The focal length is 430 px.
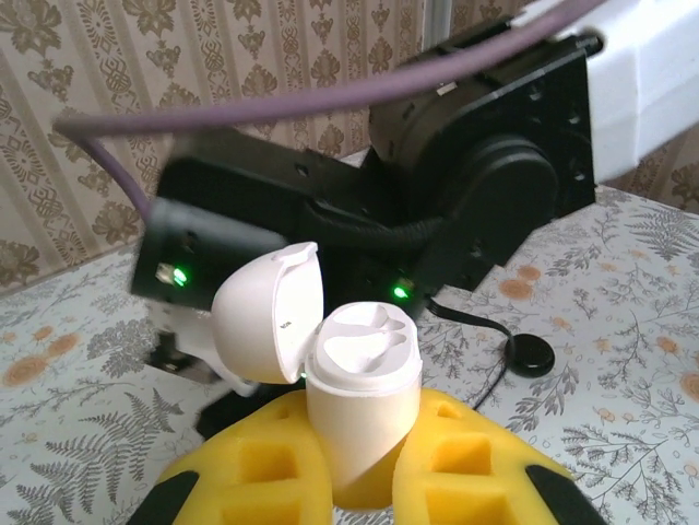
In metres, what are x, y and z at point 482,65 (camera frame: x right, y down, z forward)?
(0.038, -0.058, 0.124)

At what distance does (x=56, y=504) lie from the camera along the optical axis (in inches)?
13.38

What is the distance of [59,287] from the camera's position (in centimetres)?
56.0

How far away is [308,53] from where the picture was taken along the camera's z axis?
0.740 m

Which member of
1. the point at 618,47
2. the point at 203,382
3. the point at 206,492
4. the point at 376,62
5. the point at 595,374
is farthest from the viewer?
the point at 376,62

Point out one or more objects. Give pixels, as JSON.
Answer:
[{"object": "purple cable", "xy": [328, 98]}]

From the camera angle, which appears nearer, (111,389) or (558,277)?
(111,389)

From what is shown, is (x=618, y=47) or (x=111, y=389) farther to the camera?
(x=111, y=389)

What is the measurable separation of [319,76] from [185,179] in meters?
0.709

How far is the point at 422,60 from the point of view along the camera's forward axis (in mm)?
167

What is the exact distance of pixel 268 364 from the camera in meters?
0.083

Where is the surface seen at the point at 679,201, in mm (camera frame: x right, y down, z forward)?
(548, -103, 706)

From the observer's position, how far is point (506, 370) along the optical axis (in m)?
0.428

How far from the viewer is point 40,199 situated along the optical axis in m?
0.566

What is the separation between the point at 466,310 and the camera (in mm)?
499

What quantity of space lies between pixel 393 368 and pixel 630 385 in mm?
440

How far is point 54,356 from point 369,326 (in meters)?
0.513

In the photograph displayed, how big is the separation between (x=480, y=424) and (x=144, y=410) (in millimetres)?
415
